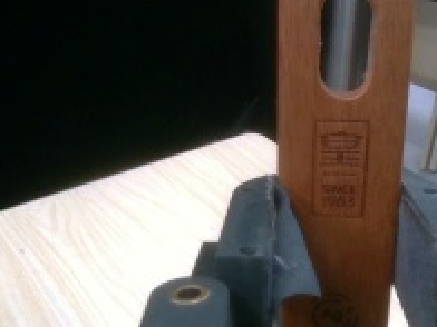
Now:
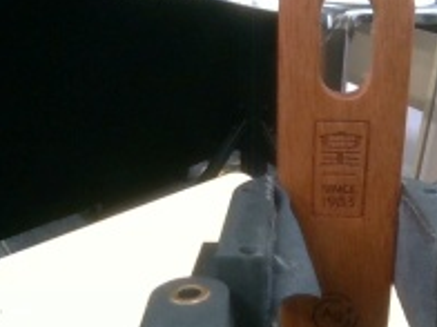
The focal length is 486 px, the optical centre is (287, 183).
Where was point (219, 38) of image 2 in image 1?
[234, 9]
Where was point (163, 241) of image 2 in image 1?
[180, 192]
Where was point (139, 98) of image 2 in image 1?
[154, 67]
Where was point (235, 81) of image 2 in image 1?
[248, 54]
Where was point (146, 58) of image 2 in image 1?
[161, 26]
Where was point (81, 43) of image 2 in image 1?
[97, 7]
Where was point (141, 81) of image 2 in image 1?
[156, 49]
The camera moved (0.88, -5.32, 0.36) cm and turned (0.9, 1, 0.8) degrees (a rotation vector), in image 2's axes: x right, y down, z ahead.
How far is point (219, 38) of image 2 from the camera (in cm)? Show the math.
Match in image 1: (234, 9)
Lens distortion: small
Without the rotation = (234, 9) rotated by (-0.9, -1, -0.8) degrees = (223, 18)
Shift in y = 18 - 38 = -20 px
Pixels from centre = 18 - 183 = -165 px
Depth = (focal length · move down - pixels from centre · move ahead) / shift = (486 · (-5.32) - (-165) · 0.36) / (-20) = (-2585.52 - (-59.4)) / (-20) = -2526.12 / (-20) = 126.3 cm
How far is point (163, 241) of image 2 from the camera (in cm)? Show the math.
Match in image 1: (180, 192)
Lens distortion: small
Without the rotation = (180, 192) rotated by (-0.9, -1, -0.8) degrees = (171, 201)
Shift in y = 201 - 241 = -40 px
Pixels from centre = 201 - 183 = 18 px
Depth = (focal length · move down - pixels from centre · move ahead) / shift = (486 · (-5.32) - 18 · 0.36) / (-40) = (-2585.52 - 6.48) / (-40) = -2592 / (-40) = 64.8 cm
